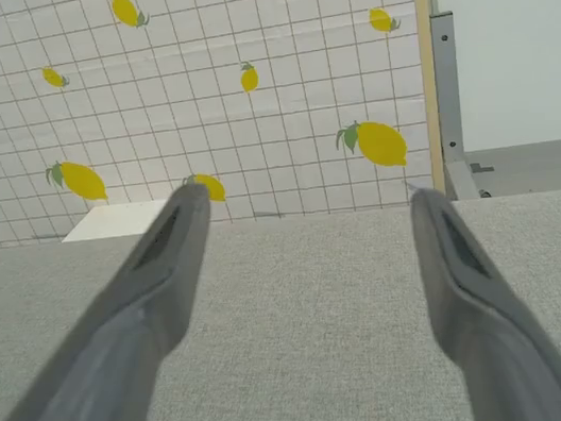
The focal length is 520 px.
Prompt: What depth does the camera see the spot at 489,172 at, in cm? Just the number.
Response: 110.2

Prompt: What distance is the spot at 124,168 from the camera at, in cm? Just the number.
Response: 102.5

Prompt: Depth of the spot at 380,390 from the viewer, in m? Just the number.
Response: 0.265

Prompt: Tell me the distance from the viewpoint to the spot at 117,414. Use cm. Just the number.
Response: 6.9

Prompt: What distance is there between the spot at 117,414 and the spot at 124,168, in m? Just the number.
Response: 1.003

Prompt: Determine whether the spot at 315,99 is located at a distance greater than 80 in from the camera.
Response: no

